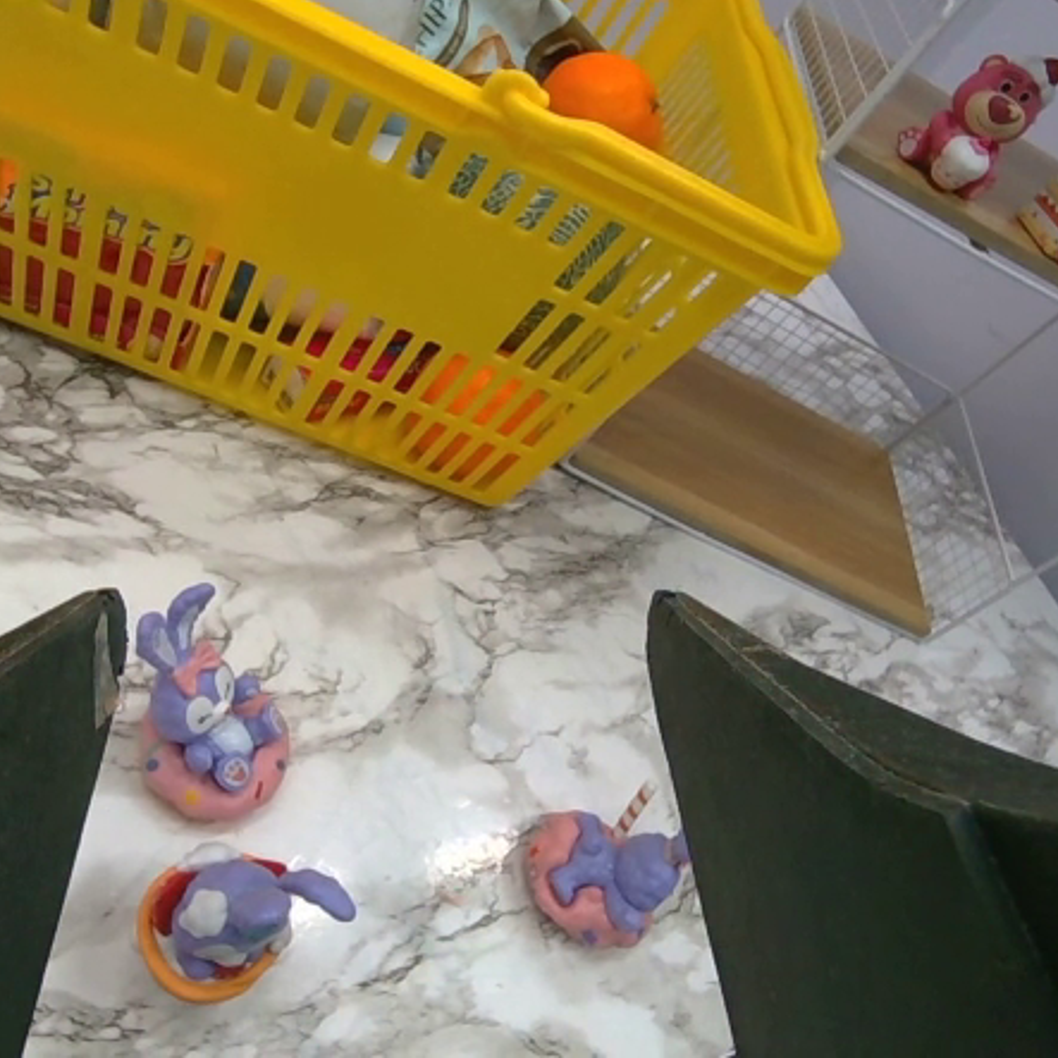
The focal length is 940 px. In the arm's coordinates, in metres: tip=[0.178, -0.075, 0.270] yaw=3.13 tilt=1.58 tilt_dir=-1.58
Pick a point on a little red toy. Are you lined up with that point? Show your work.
Little red toy: at (997, 103)
Going straight down, the gripper lands at: (107, 983)
Error right in the picture ≈ 0.279 m
Error up in the picture ≈ 0.330 m
Picture right, in the arm's axes = (cos(yaw), sin(yaw)) = (cos(3.13), sin(3.13)) = (-1.000, 0.012)
Picture up, in the arm's axes = (-sin(yaw), cos(yaw)) = (-0.012, -1.000)
Move = error right × picture right + error up × picture up = 0.279 × (-1.000, 0.012) + 0.330 × (-0.012, -1.000) = (-0.283, -0.327) m
New position = tip + move = (0.178, -0.075) + (-0.283, -0.327) = (-0.105, -0.402) m
Distance to move = √((-0.283)² + (-0.327)²) = 0.432 m
Lined up (within 0.02 m)? 0.432 ≥ 0.02, so no
